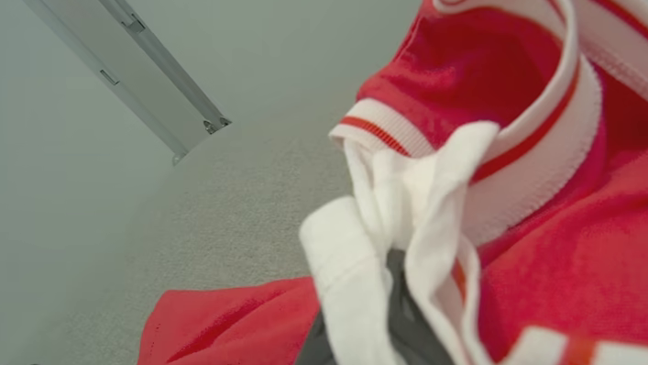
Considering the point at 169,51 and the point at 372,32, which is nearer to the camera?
the point at 372,32

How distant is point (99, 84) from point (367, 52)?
0.554m

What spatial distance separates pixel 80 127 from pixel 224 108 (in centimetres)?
28.3

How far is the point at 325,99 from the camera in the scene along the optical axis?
436 millimetres

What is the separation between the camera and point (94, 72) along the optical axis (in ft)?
3.093

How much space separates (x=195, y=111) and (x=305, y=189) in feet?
2.751

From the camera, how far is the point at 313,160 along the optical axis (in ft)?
1.129

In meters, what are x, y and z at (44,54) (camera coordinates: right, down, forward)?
(-0.502, -0.228, 0.864)

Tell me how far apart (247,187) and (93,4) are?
0.757 m

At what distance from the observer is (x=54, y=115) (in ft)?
2.861

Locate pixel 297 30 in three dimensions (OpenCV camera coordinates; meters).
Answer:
(-0.043, -0.251, 0.784)

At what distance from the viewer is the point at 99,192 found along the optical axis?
35.65 inches

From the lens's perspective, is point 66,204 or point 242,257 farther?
point 66,204

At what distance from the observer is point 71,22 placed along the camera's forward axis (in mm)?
902

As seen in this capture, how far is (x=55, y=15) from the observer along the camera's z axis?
878 millimetres

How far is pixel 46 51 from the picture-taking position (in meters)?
0.868

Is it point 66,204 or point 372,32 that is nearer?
point 372,32
